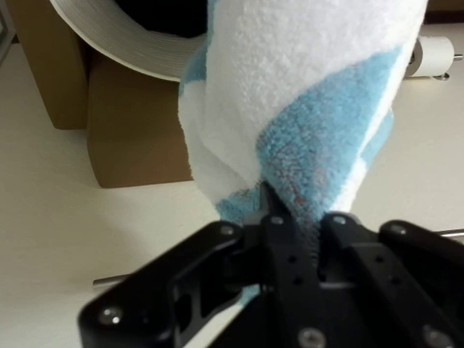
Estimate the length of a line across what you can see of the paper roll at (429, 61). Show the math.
Actual span: about 11.3 cm
Endpoints: (429, 76), (431, 37)
Apparent span = sqrt((431 - 429)^2 + (76 - 37)^2) = 39 px
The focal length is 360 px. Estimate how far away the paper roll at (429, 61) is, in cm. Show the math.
Distance from the camera = focal length * actual span / apparent span = 360 * 11.3 / 39 = 104.3 cm
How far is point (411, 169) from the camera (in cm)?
84.8
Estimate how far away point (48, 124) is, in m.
0.91
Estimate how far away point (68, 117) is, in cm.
79.4
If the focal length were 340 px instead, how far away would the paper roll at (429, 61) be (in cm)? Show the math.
Distance from the camera = focal length * actual span / apparent span = 340 * 11.3 / 39 = 98.5 cm
